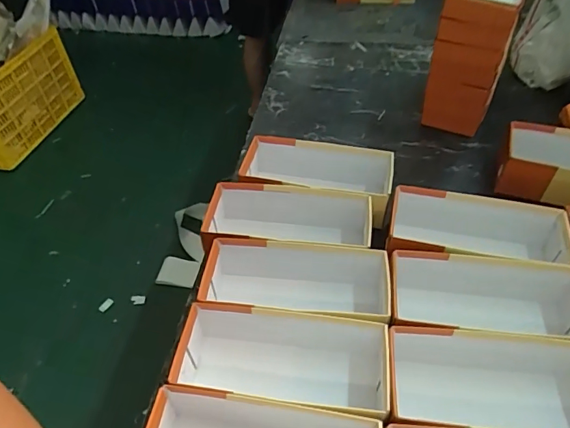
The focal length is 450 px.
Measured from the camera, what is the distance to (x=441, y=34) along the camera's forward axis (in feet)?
2.95

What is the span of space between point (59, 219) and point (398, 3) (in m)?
1.75

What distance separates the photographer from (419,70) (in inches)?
52.00

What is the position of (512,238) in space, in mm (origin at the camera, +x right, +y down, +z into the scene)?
(401, 44, 794)

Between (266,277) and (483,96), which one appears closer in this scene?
(266,277)

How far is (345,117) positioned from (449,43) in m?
0.32

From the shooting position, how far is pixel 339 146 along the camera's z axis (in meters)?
0.90

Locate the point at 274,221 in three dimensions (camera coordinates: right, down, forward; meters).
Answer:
(-0.020, 0.015, 0.881)

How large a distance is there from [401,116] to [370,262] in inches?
21.26

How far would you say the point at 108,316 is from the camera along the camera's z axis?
5.486ft

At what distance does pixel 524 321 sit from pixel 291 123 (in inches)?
25.61

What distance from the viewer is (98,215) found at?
80.39 inches

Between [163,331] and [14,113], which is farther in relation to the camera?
[14,113]

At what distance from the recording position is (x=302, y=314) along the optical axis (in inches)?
24.86

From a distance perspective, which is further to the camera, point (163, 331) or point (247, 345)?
point (163, 331)

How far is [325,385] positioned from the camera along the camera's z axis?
0.65 meters

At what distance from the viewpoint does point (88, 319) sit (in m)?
1.68

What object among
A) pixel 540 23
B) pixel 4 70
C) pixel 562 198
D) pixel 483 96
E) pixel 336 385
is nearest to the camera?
pixel 336 385

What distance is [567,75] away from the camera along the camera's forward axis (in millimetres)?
1161

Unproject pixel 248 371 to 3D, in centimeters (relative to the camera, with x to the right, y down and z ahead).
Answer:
(-5.5, 23.7, 67.5)

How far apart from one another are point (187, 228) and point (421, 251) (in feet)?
4.59

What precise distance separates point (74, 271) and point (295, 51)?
1.25m

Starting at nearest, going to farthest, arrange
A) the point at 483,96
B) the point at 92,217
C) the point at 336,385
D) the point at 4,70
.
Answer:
the point at 336,385 → the point at 483,96 → the point at 92,217 → the point at 4,70
